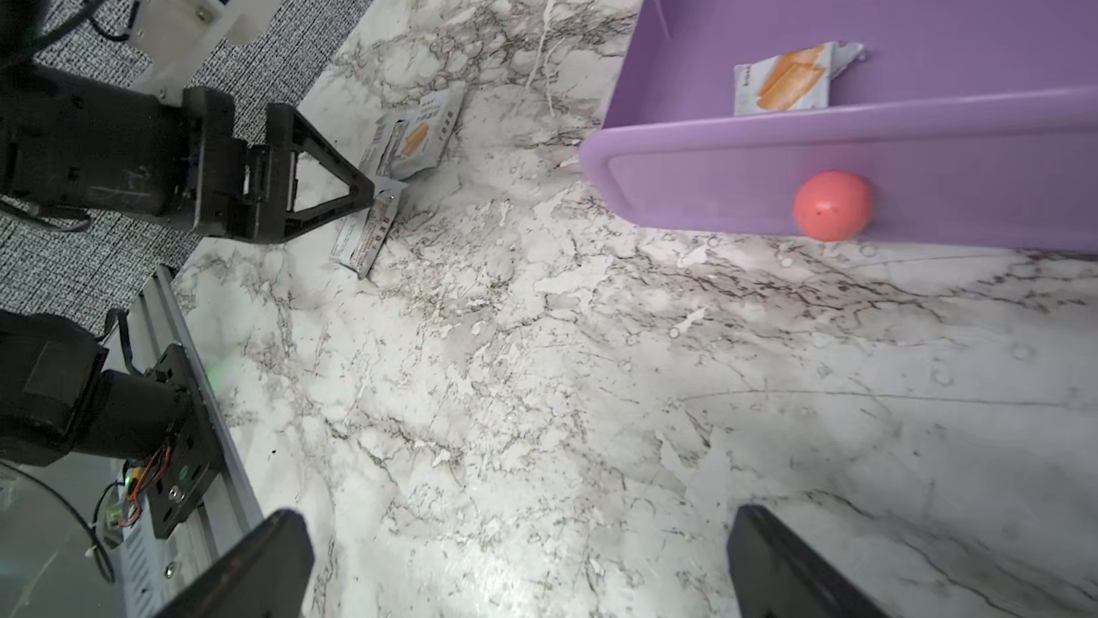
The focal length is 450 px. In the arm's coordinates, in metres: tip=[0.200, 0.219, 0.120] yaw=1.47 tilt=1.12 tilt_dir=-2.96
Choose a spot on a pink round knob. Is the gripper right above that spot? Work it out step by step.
Pink round knob: at (836, 198)
Where the gripper would land: (661, 566)
Offset right in the picture: about 0.092 m
Offset up in the picture: about 0.099 m
Picture right, in the arm's axes = (cos(yaw), sin(yaw)) = (cos(1.47), sin(1.47)) = (0.101, 0.995)
Picture up, in the arm's axes = (-sin(yaw), cos(yaw)) = (-0.995, 0.101)
Move = offset right * picture right + offset up * picture up = 0.092 * (0.101, 0.995) + 0.099 * (-0.995, 0.101) = (-0.089, 0.102) m
New position = tip + move = (0.200, 0.219) + (-0.089, 0.102) = (0.111, 0.321) m
Length of the move = sqrt((-0.089)^2 + 0.102^2) = 0.135 m
Lined up (within 0.02 m)? 0.135 >= 0.02, so no
